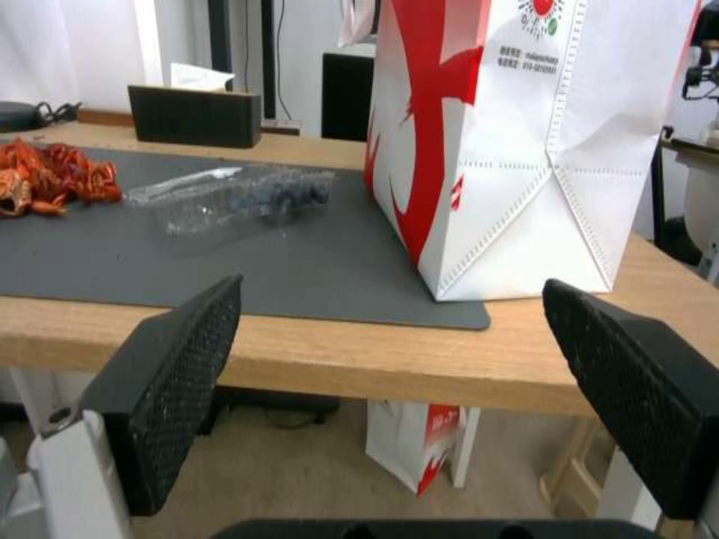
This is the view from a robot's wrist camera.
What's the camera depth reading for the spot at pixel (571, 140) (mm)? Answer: 313
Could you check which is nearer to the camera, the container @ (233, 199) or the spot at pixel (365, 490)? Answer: container @ (233, 199)
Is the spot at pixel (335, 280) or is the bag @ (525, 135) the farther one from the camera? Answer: spot at pixel (335, 280)
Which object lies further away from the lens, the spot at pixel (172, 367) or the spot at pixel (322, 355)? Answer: spot at pixel (322, 355)
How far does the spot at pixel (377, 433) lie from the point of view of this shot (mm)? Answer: 1140
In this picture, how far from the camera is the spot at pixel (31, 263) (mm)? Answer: 329
